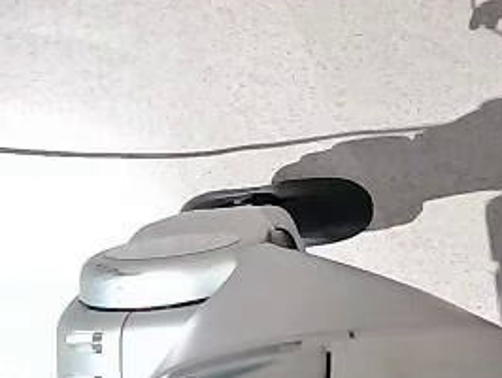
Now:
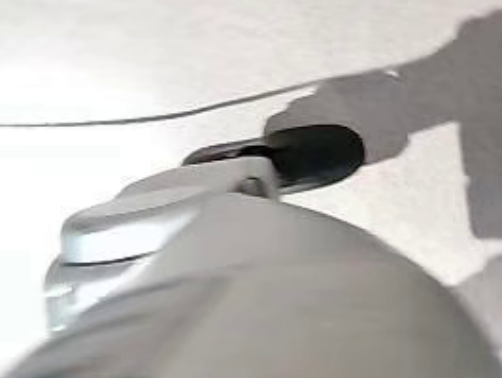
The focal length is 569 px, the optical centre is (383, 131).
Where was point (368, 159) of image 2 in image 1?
[377, 217]
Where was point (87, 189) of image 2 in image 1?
[83, 233]
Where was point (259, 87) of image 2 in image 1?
[270, 136]
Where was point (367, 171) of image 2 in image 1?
[375, 229]
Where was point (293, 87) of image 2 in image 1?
[305, 140]
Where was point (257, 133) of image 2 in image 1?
[265, 181]
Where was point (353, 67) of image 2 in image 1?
[365, 119]
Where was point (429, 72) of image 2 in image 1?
[442, 129]
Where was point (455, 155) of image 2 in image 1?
[466, 216]
